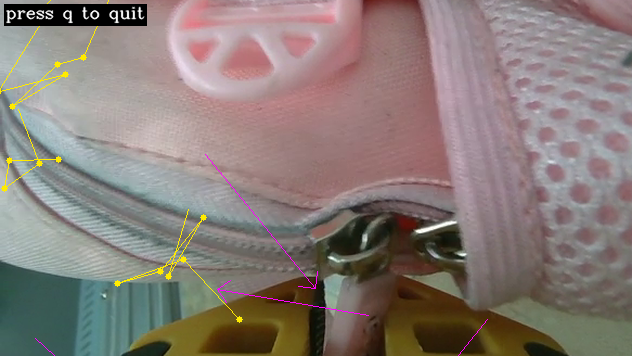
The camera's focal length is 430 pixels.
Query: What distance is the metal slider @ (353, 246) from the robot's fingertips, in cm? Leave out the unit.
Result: 2.8
